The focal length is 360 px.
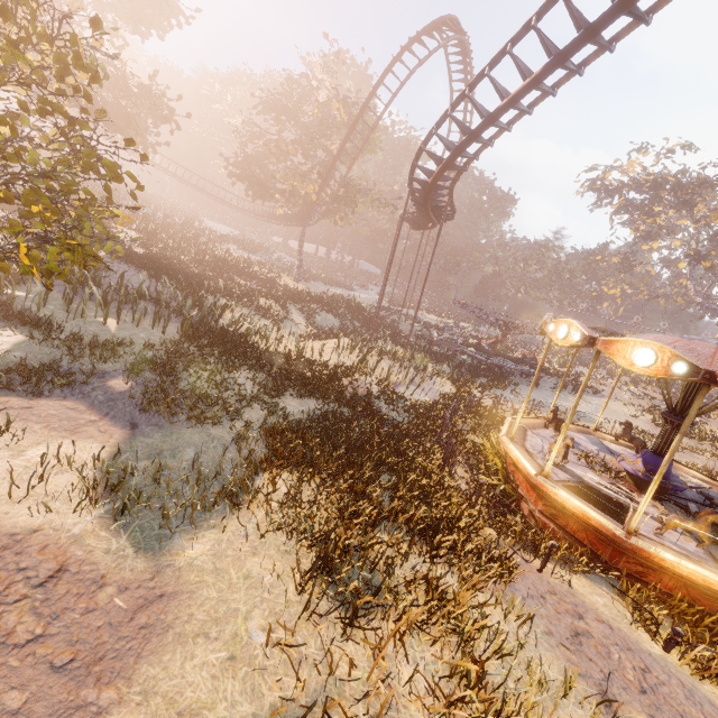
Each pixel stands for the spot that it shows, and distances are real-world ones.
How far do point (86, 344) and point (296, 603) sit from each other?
879 cm

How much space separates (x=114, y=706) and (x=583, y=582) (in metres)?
7.96

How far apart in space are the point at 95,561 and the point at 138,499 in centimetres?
94

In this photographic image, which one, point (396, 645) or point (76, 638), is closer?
point (76, 638)

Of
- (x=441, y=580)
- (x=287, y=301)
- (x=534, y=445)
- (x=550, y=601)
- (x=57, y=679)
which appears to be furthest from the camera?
(x=287, y=301)

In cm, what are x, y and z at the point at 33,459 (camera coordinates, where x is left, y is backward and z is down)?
(494, -545, 152)

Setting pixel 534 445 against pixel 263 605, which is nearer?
pixel 263 605

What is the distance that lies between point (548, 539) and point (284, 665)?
24.0ft

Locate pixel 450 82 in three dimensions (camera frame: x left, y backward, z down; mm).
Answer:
(-8198, -32188, -24794)

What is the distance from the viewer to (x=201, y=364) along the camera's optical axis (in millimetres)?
10211

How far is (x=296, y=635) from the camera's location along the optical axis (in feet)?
12.9

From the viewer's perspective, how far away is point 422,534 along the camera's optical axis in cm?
645

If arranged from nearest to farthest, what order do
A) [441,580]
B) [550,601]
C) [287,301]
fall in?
[441,580]
[550,601]
[287,301]

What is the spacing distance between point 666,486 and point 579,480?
216 cm

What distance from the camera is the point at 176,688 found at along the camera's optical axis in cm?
325

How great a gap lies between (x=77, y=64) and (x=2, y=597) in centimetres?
598

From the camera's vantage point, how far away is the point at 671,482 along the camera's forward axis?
942cm

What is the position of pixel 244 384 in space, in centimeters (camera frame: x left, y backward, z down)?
(337, -1051, 74)

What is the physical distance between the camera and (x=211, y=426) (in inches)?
300

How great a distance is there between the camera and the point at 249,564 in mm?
4637

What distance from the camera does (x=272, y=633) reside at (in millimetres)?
3900

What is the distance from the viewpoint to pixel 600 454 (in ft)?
38.4

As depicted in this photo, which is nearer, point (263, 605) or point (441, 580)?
point (263, 605)
